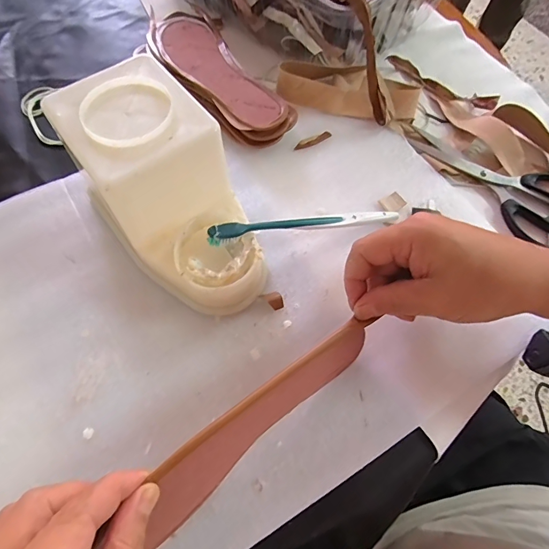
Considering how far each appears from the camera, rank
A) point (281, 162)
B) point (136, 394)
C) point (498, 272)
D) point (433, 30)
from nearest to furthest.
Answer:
point (498, 272) < point (136, 394) < point (281, 162) < point (433, 30)

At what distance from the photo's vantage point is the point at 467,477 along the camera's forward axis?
452 mm

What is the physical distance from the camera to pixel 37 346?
0.319 metres

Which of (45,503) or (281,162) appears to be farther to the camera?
(281,162)

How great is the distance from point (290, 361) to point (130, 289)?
0.505 feet

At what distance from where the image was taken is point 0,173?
1.341 feet

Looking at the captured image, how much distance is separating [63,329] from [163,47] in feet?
1.169

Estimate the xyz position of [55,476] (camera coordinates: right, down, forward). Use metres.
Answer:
(-0.158, 0.145, 0.278)

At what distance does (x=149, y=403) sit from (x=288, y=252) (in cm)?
17.5

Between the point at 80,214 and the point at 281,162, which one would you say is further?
the point at 281,162

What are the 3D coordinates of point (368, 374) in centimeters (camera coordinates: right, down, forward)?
(7.7, 8.1, 31.4)

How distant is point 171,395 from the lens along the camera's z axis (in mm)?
306

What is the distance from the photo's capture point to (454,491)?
0.447 metres

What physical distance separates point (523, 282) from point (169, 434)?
0.267 m

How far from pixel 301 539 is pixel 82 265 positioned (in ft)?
0.937

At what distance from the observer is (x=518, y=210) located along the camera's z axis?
39.7 centimetres

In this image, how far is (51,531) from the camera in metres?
0.174

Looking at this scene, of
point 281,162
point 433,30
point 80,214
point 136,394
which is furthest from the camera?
point 433,30

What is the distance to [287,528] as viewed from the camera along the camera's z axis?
0.893 feet

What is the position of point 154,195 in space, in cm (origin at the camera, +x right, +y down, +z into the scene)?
(-8.9, -5.8, 28.5)

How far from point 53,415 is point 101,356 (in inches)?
2.12

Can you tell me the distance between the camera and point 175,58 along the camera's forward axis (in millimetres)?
454

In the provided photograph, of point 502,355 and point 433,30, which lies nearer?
point 502,355
